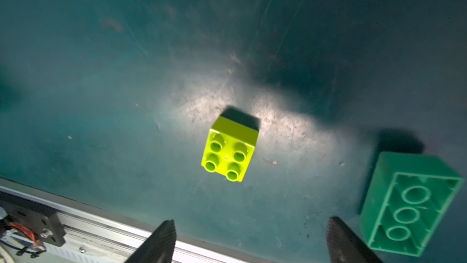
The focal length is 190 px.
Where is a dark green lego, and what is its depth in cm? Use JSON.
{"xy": [408, 206], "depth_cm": 11.1}
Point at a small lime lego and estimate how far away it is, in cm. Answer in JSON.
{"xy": [229, 152], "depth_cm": 12.4}
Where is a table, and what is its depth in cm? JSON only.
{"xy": [93, 56], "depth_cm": 13.6}
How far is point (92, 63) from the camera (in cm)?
13.8
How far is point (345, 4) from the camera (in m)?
0.094
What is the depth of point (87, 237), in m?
0.254
